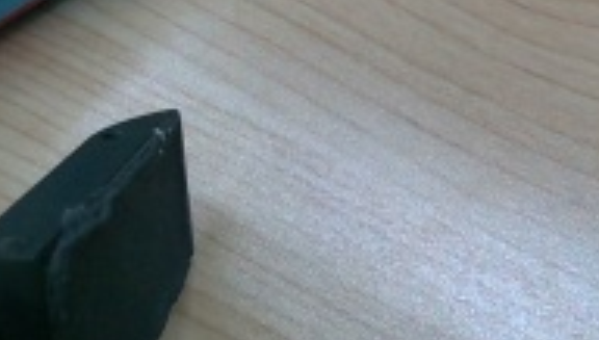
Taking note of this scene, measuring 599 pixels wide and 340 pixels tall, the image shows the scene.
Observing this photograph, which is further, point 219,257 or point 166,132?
point 219,257

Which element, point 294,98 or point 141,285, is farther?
point 294,98

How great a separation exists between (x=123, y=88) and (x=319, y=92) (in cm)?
3.4

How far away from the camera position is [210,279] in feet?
0.351

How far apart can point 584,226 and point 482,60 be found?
3.3 centimetres

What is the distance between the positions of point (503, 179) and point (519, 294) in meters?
0.018

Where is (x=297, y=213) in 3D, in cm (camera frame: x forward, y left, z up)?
(10.9, 0.0, -0.7)

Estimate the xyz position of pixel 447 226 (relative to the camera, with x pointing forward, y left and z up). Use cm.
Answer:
(10.5, -2.3, -0.9)

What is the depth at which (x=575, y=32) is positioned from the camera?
11.5cm

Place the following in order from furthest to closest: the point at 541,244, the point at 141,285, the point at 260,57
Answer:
the point at 260,57, the point at 541,244, the point at 141,285

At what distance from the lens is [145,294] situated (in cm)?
8.2

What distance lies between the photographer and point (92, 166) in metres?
0.080

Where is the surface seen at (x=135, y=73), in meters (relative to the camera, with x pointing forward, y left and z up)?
(0.124, 0.028, 0.017)

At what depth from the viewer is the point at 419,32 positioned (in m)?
0.119

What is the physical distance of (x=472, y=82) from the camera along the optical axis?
0.374ft

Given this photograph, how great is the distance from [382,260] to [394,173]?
14mm

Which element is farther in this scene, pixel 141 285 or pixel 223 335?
pixel 223 335

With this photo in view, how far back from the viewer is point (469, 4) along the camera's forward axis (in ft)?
0.394

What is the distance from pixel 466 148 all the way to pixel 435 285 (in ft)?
0.076

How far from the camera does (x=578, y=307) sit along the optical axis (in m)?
0.097

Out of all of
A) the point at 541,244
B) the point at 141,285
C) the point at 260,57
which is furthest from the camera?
the point at 260,57

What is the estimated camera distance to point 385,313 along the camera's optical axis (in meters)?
0.101
